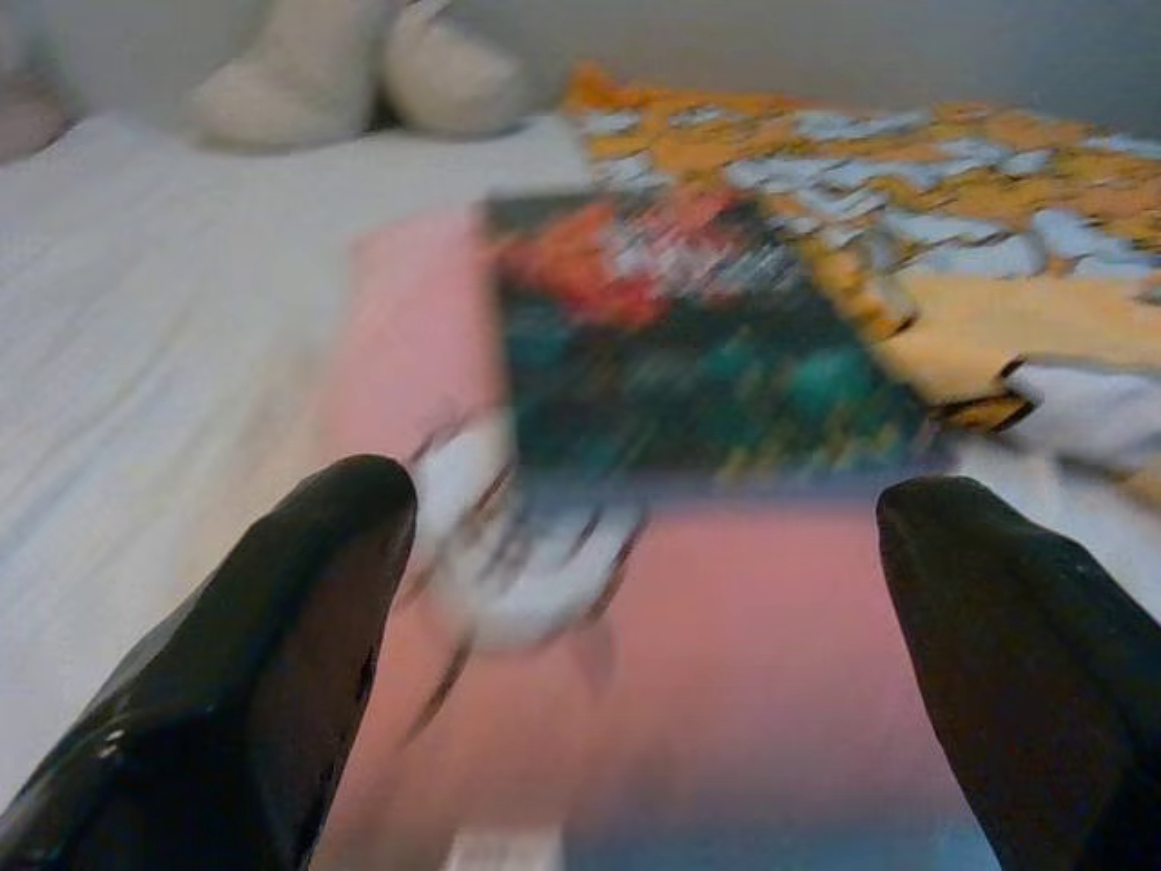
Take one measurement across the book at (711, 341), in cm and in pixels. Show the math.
Real size ≈ 13.4 cm
Opposite edges: (505, 351), (856, 335)
Size in the image = sqrt((856 - 505)^2 + (351 - 335)^2) = 351 px
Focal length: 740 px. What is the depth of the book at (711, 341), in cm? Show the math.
Depth = focal length * real size / size in the image = 740 * 13.4 / 351 = 28.3 cm
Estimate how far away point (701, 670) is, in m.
0.20
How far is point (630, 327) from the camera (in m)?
0.27
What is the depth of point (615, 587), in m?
0.20
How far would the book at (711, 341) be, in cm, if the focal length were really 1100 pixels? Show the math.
Depth = focal length * real size / size in the image = 1100 * 13.4 / 351 = 42.0 cm
